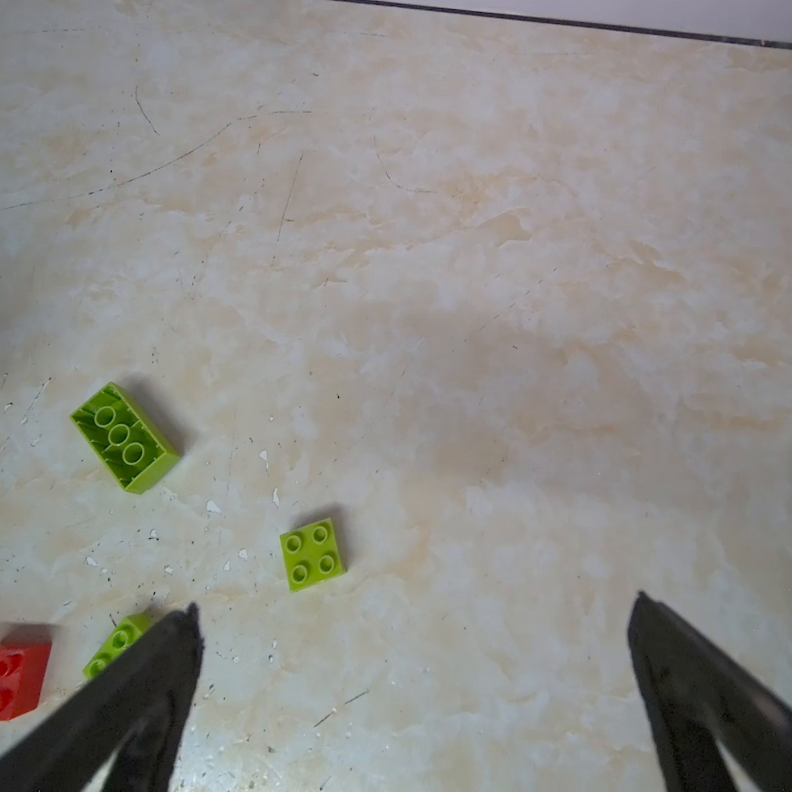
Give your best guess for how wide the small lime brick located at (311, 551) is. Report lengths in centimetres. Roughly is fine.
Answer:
3
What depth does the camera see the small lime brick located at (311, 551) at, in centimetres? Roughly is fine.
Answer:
27
